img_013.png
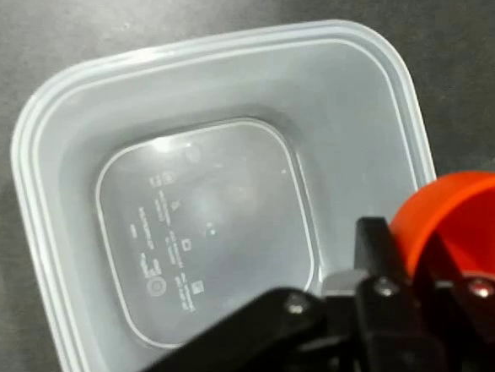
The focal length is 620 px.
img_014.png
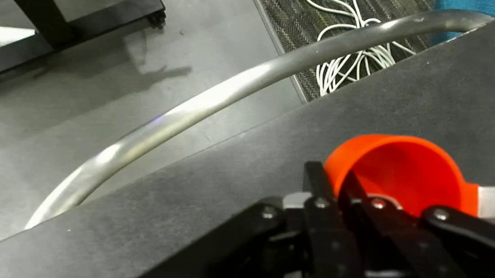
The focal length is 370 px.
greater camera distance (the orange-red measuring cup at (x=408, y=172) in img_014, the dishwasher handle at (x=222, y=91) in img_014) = the dishwasher handle
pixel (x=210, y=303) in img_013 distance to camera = 337 mm
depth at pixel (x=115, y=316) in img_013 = 315 mm
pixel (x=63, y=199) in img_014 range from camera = 307 mm
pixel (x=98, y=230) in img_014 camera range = 236 mm
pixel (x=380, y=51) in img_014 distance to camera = 1256 mm
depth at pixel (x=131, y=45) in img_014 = 1105 mm
